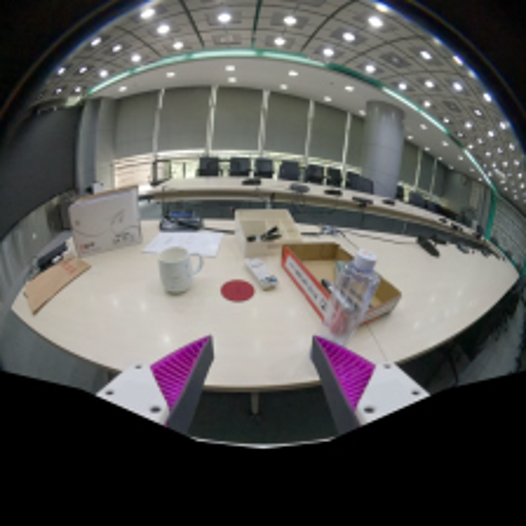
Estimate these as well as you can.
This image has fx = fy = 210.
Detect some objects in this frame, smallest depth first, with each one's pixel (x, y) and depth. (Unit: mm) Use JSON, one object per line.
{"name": "clear plastic bottle", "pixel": [358, 282], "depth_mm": 255}
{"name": "white mug", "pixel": [174, 268], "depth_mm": 461}
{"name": "red round coaster", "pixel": [238, 290], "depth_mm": 545}
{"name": "white remote control", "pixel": [266, 280], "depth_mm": 556}
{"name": "white cardboard box", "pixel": [102, 221], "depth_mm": 589}
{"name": "orange cardboard box", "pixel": [306, 264], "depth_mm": 704}
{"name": "white cardboard box", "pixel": [247, 221], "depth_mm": 749}
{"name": "white paper sheet", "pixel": [207, 245], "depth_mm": 757}
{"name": "black office chair", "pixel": [353, 181], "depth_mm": 3335}
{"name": "black office chair", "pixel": [416, 198], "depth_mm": 3392}
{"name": "black office chair", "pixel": [207, 165], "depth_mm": 4365}
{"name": "black office chair", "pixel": [238, 165], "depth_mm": 4466}
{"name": "black office chair", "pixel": [287, 170], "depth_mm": 4718}
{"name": "black office chair", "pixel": [264, 167], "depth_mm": 4768}
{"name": "black office chair", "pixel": [315, 174], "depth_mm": 5106}
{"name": "black office chair", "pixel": [334, 177], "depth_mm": 5493}

